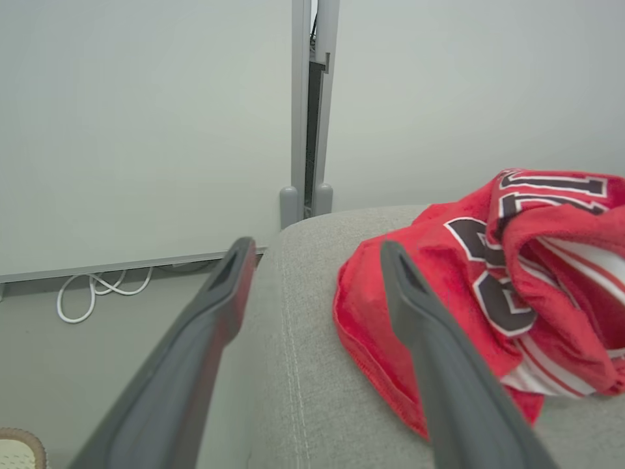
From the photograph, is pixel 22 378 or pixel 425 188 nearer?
pixel 22 378

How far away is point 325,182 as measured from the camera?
70.4cm

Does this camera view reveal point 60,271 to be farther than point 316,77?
Yes

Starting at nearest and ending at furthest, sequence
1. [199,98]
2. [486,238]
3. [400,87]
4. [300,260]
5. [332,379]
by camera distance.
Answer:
1. [486,238]
2. [332,379]
3. [300,260]
4. [199,98]
5. [400,87]

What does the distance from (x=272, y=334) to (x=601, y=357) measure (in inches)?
9.36

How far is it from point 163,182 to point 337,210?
0.376m

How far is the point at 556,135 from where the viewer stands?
72.4 centimetres

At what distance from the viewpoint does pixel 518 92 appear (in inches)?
25.28

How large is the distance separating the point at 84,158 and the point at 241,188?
0.276 metres

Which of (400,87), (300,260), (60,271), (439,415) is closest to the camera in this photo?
(439,415)

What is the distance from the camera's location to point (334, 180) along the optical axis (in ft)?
2.318

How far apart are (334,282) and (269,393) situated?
0.364 ft

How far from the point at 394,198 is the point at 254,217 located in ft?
1.097

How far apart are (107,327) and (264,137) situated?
1.672ft

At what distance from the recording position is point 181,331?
0.237 feet

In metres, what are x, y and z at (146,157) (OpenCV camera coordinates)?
(-0.304, -0.140, 0.583)

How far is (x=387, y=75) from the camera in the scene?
0.583m

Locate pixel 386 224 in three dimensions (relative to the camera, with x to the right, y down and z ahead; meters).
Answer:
(0.090, -0.012, 0.386)

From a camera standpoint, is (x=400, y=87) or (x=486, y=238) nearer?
(x=486, y=238)

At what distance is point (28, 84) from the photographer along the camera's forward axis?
475 millimetres

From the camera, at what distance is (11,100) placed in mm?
483

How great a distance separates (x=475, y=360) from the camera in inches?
2.59

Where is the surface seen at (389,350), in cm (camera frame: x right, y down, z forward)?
(5.0, 7.5, 20.4)
